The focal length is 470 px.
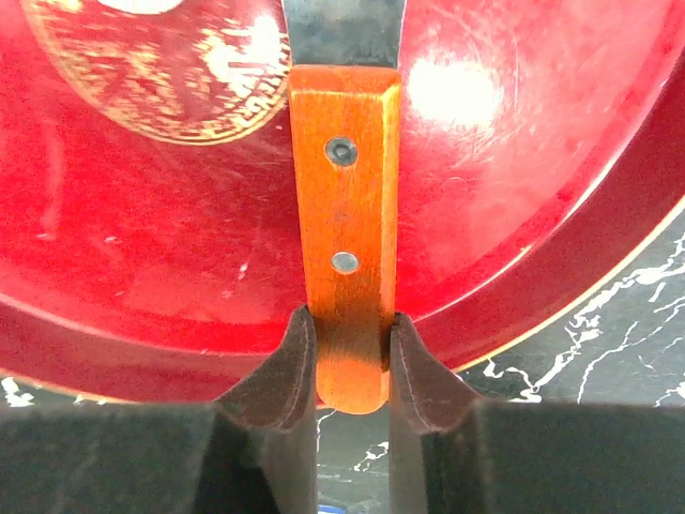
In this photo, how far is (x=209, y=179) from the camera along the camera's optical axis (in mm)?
155

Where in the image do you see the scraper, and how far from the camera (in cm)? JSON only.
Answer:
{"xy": [344, 182], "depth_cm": 10.5}

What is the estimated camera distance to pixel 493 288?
0.177 meters

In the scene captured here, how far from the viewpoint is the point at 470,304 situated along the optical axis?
0.180 m

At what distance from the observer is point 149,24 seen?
0.404 feet

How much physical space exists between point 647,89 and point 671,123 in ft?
0.040

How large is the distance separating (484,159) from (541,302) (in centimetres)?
5.6

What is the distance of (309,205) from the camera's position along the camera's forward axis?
111mm

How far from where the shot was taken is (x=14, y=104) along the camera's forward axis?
0.138 m

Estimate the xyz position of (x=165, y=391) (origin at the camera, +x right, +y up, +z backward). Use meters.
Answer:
(-0.072, -0.055, -0.191)

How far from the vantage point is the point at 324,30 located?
3.73 inches

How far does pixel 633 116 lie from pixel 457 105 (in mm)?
54

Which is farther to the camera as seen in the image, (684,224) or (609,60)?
(684,224)

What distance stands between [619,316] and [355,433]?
15.0cm

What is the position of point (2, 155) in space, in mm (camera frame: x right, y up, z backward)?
(-106, 32, -149)

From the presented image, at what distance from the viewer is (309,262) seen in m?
0.122

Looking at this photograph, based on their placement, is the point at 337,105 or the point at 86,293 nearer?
the point at 337,105

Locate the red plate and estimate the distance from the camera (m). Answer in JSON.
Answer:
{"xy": [595, 257], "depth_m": 0.150}

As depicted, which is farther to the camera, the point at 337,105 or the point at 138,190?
the point at 138,190
